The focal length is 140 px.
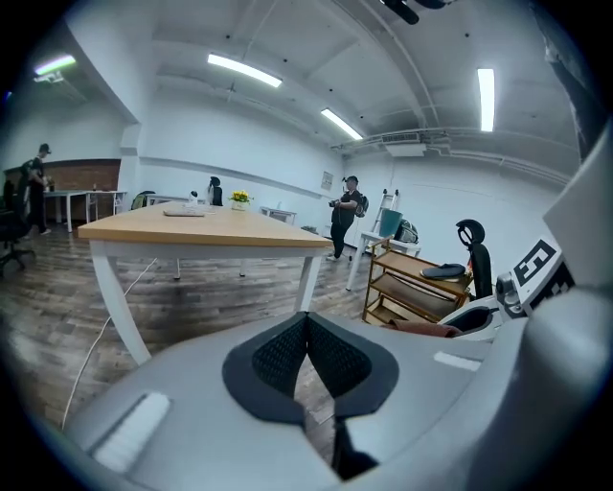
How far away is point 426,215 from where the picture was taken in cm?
281.9

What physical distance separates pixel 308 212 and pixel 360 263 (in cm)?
238.8

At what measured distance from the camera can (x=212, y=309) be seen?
37.96 inches

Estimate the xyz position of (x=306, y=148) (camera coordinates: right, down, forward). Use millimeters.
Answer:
(11, -2776, 3739)

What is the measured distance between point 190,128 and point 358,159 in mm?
4775

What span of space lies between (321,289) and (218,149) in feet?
11.32

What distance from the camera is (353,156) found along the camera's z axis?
4452 millimetres

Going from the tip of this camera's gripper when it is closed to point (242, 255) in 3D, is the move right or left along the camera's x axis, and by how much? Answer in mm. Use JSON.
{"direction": "left", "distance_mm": 189}

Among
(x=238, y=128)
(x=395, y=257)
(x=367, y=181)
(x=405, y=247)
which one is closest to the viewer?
(x=395, y=257)

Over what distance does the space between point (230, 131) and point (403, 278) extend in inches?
158.95

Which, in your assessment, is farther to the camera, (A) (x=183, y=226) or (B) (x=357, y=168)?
(B) (x=357, y=168)

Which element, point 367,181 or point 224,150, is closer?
point 224,150

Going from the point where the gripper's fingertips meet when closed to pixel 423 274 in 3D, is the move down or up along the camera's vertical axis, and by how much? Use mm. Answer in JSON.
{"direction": "down", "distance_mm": 136}

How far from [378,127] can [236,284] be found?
15.024ft

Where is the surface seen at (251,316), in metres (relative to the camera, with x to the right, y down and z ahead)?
(-0.421, 0.567, 1.017)

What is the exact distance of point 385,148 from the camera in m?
3.44

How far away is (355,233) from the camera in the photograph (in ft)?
14.54

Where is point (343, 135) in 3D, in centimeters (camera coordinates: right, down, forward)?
(110.5, -318.1, 359.4)

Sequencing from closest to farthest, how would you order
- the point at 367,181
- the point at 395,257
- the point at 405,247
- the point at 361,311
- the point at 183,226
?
the point at 183,226, the point at 395,257, the point at 405,247, the point at 361,311, the point at 367,181

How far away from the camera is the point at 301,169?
3.90m

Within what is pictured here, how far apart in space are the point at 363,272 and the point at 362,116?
3645mm

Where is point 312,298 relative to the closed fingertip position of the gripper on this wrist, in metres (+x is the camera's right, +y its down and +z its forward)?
(0.065, 0.515, 1.336)

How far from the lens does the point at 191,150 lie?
87.09 inches

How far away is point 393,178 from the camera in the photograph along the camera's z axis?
3.46 meters

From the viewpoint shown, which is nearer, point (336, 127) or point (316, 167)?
point (336, 127)

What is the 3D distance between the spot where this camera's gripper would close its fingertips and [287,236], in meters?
0.39

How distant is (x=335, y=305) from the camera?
1400 mm
